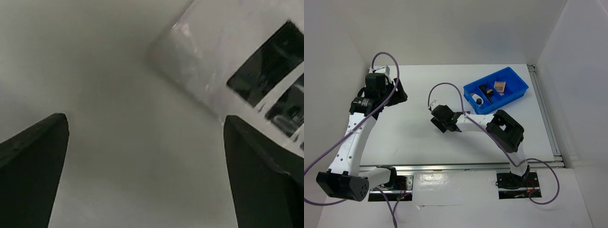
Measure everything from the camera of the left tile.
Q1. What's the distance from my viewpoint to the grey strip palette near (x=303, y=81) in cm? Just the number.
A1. 18.1

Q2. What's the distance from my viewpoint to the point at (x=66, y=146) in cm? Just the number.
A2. 15.3

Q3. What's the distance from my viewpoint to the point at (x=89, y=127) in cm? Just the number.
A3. 16.2

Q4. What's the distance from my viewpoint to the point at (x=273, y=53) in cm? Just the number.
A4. 17.1

